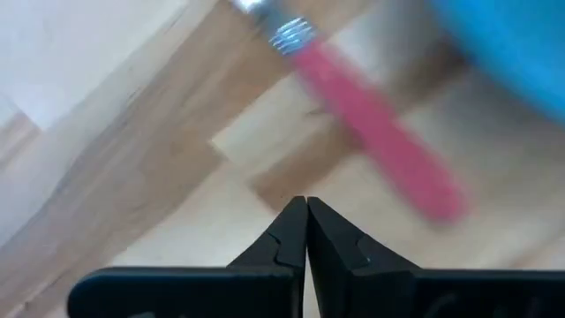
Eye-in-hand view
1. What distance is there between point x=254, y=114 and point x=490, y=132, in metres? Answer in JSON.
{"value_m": 0.097}
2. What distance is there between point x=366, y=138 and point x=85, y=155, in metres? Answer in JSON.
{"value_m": 0.110}
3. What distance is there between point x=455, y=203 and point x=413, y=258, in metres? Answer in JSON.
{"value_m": 0.030}
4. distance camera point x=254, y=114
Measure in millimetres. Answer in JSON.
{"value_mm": 109}
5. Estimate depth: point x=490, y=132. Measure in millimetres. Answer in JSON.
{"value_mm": 117}
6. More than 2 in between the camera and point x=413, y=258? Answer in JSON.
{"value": true}
